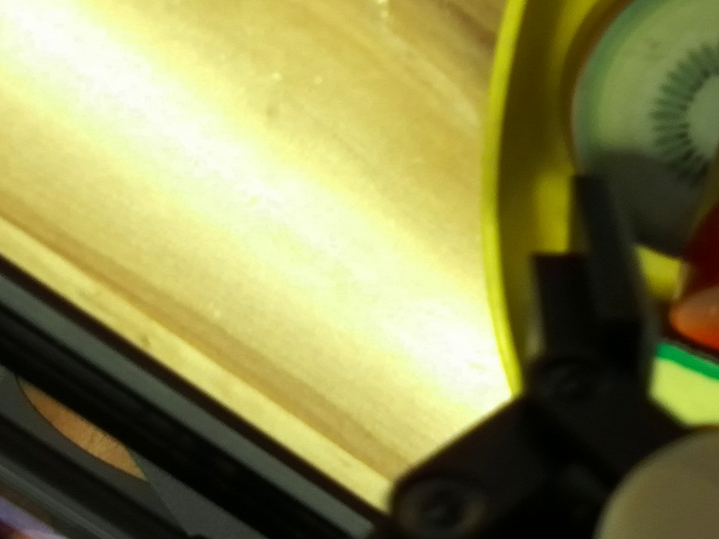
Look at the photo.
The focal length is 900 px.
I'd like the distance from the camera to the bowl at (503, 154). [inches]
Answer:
5.7
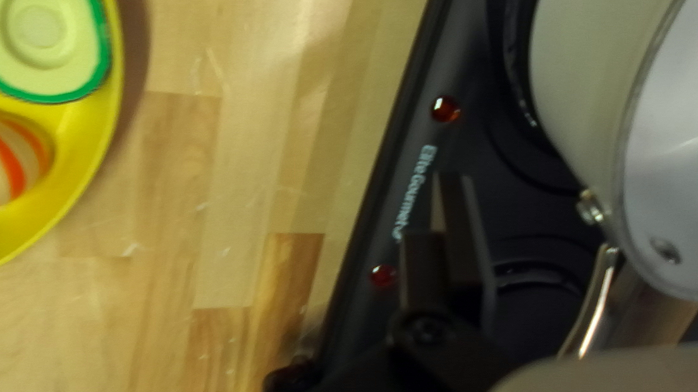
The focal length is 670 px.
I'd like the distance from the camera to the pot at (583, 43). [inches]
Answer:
8.4
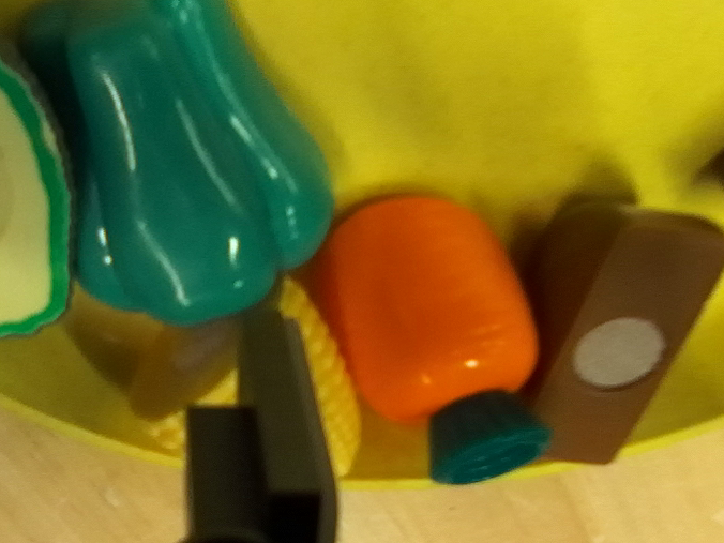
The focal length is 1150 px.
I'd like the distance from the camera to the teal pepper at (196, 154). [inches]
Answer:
7.0
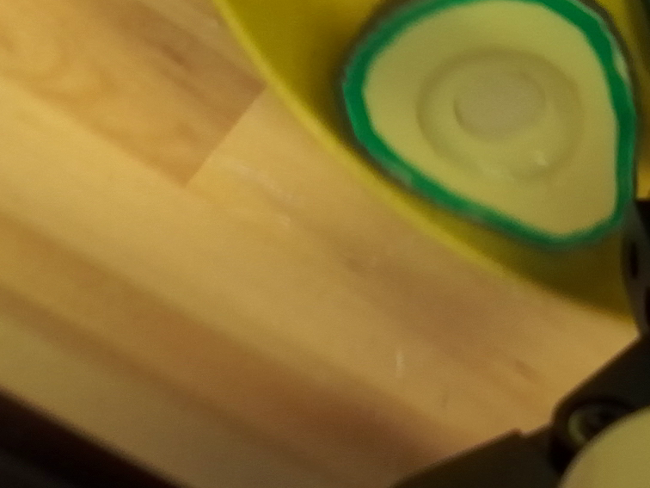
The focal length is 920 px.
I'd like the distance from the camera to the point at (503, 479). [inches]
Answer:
3.9
